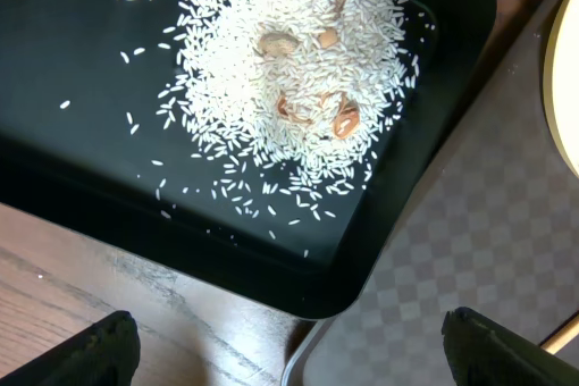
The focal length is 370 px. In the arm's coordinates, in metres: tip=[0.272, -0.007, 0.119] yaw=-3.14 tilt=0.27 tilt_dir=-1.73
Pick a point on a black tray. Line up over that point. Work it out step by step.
Black tray: pixel (22, 51)
Going straight down, the gripper lands at: (277, 217)
Error right in the picture ≈ -0.138 m
Error up in the picture ≈ 0.091 m
Picture right, in the arm's axes = (cos(yaw), sin(yaw)) = (cos(-3.14), sin(-3.14)) = (-1.000, -0.002)
Picture up, in the arm's axes = (-sin(yaw), cos(yaw)) = (0.002, -1.000)
Move = error right × picture right + error up × picture up = -0.138 × (-1.000, -0.002) + 0.091 × (0.002, -1.000) = (0.138, -0.091) m
New position = tip + move = (0.272, -0.007) + (0.138, -0.091) = (0.410, -0.098) m
Distance to move = √(0.138² + (-0.091)²) = 0.165 m
Lined up already (within 0.02 m)? 0.165 ≥ 0.02, so no
